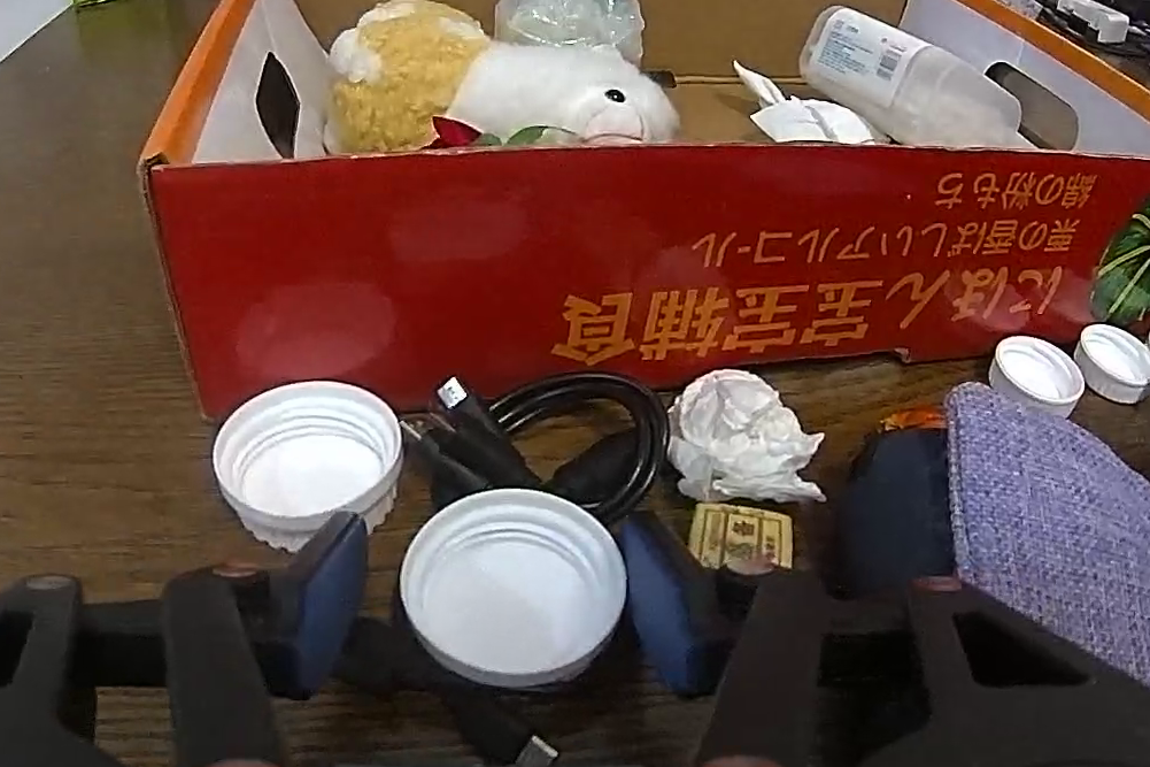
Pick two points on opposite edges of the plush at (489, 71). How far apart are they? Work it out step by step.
True size ≈ 10.0 cm
Opposite edges: (338, 77), (631, 66)
Apparent size = √((631 − 338)² + (77 − 66)²) = 293 px
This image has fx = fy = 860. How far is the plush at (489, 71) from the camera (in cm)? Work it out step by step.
Distance = focal length × true size / apparent size = 860 × 10.0 / 293 = 29.4 cm
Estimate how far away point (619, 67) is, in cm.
28.6
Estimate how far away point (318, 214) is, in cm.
17.2
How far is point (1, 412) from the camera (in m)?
0.211
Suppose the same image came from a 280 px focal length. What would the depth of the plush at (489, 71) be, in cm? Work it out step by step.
Distance = focal length × true size / apparent size = 280 × 10.0 / 293 = 9.6 cm
